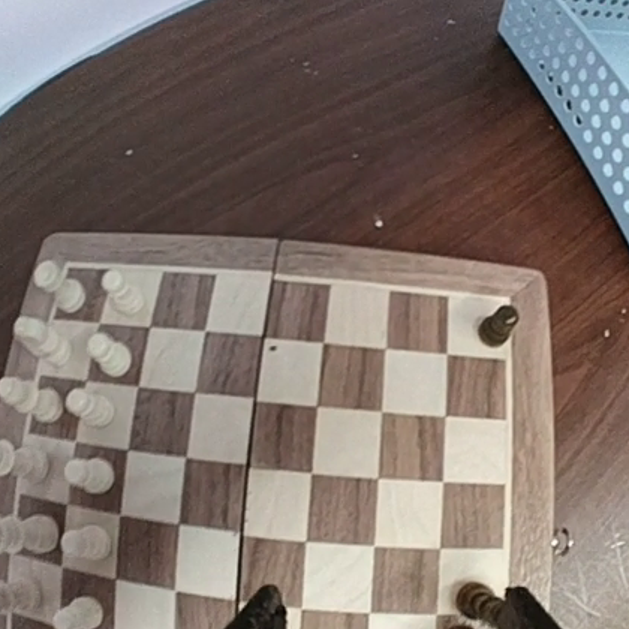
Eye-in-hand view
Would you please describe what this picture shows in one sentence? A wooden chessboard with white pieces along its left side and a couple of dark pieces on the right sits on a dark brown wood-grain surface, with part of a light blue perforated container at the upper right.
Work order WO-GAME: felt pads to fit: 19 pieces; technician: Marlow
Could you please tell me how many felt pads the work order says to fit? 19 pieces
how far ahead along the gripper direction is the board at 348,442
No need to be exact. 5 inches
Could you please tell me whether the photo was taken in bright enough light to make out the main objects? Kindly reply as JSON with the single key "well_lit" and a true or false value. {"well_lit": true}
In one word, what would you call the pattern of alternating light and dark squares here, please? Checkered
